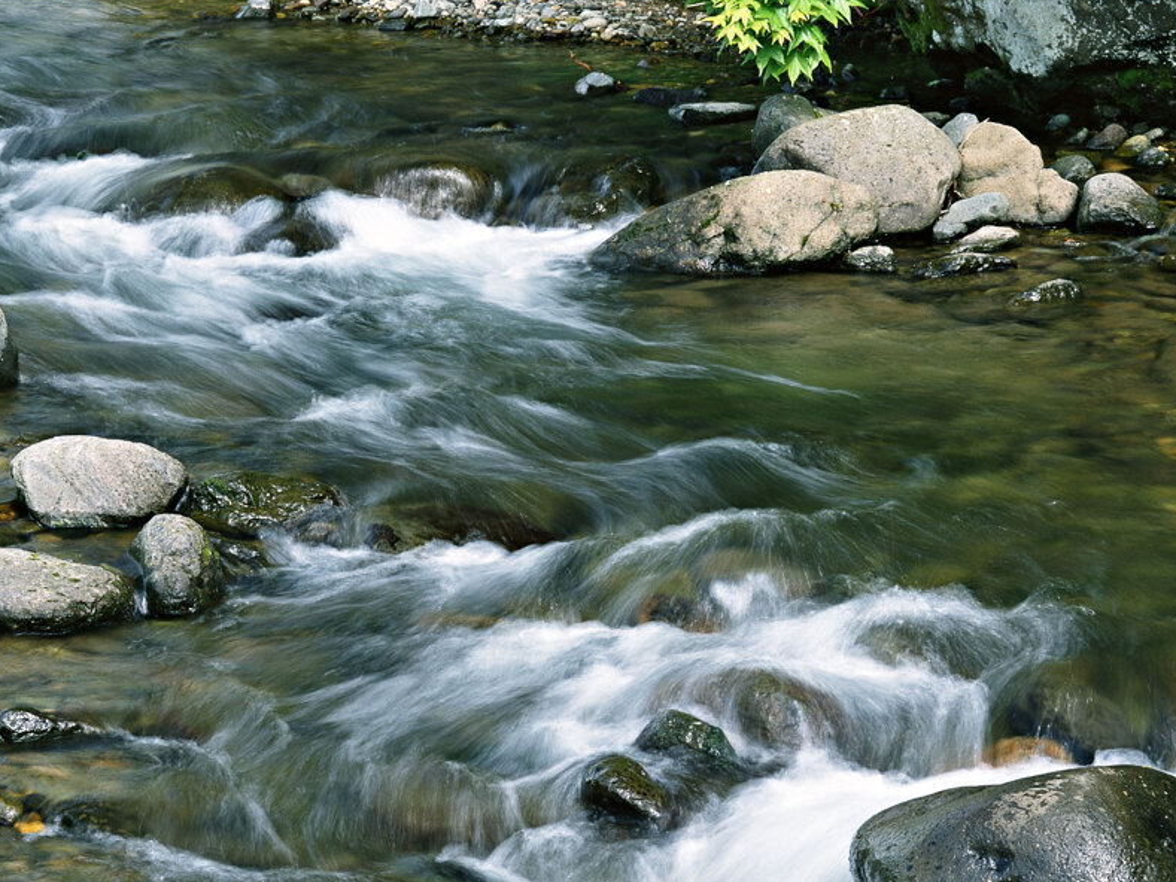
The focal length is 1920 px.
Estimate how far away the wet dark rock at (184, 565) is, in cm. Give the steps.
Endpoints: (160, 513), (192, 615)
Real span: about 27.6 cm
Span in pixels = sqrt((192 - 160)^2 + (615 - 513)^2) = 107 px
Distance = focal length * real span / span in pixels = 1920 * 27.6 / 107 = 495.3 cm
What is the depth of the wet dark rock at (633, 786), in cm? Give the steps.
Endpoints: (579, 797), (672, 797)
Real span: about 21.0 cm
Span in pixels = 672 - 579 = 93 px
Distance = focal length * real span / span in pixels = 1920 * 21.0 / 93 = 433.5 cm
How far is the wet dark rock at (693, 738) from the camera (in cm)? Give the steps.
Endpoints: (635, 739), (738, 759)
Real span: about 24.9 cm
Span in pixels = sqrt((738 - 635)^2 + (759 - 739)^2) = 105 px
Distance = focal length * real span / span in pixels = 1920 * 24.9 / 105 = 455.3 cm
